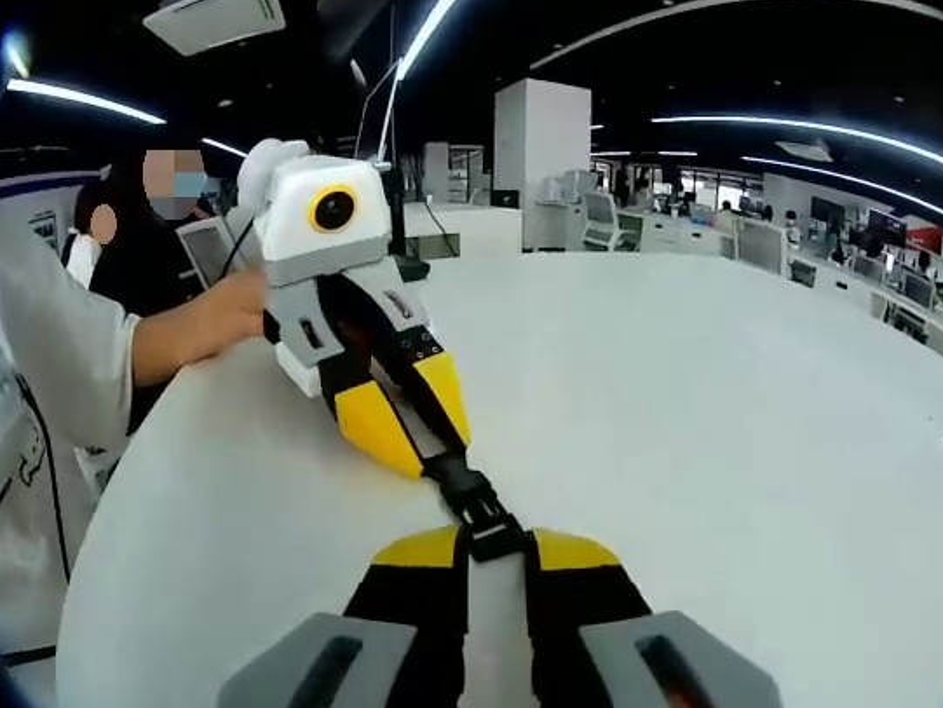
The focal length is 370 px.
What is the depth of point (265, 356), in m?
0.276
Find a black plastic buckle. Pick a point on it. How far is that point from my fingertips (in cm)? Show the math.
Where the fingertips would meet: pixel (531, 523), depth ≈ 12.8 cm
Black plastic buckle: pixel (495, 534), depth ≈ 12.6 cm
Ahead = object depth - fingertip depth = 12.6 - 12.8 = -0.2 cm
Right of the fingertips ≈ -1.3 cm
Down from the fingertips ≈ 0.4 cm
Straight-line distance = √(ahead² + right² + down²) = √((-0.2)² + (-1.3)² + 0.4²) = 1.4 cm
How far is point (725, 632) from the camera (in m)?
0.088
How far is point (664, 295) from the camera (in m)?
0.476
